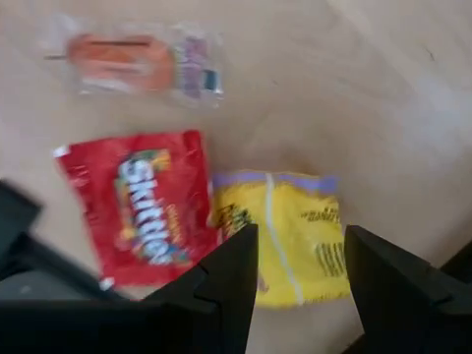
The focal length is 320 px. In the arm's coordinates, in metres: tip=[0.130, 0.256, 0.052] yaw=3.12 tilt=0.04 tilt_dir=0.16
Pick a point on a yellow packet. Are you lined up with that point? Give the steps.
Yellow packet: pixel (291, 245)
Where the gripper would land: (298, 190)
Gap right in the image ≈ -0.003 m
Gap up in the image ≈ -0.027 m
Image right, in the arm's axes = (cos(yaw), sin(yaw)) = (cos(3.12), sin(3.12)) = (-1.000, 0.022)
Image up, in the arm's axes = (-sin(yaw), cos(yaw)) = (-0.022, -1.000)
Move = gap right * image right + gap up * image up = -0.003 * (-1.000, 0.022) + (-0.027) * (-0.022, -1.000) = (0.004, 0.027) m
Goal = tip + move = (0.130, 0.256) + (0.004, 0.027) = (0.134, 0.283) m
Distance to move = sqrt(0.004^2 + 0.027^2) = 0.027 m
Lined up (within 0.02 m)? 0.027 >= 0.02, so no
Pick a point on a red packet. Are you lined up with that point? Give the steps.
Red packet: pixel (144, 206)
Where the gripper would land: (298, 190)
Gap right in the image ≈ -0.075 m
Gap up in the image ≈ -0.011 m
Image right, in the arm's axes = (cos(yaw), sin(yaw)) = (cos(3.12), sin(3.12)) = (-1.000, 0.022)
Image up, in the arm's axes = (-sin(yaw), cos(yaw)) = (-0.022, -1.000)
Move = gap right * image right + gap up * image up = -0.075 * (-1.000, 0.022) + (-0.011) * (-0.022, -1.000) = (0.075, 0.009) m
Goal = tip + move = (0.130, 0.256) + (0.075, 0.009) = (0.205, 0.265) m
Distance to move = sqrt(0.075^2 + 0.009^2) = 0.076 m
Lined up (within 0.02 m)? 0.076 >= 0.02, so no
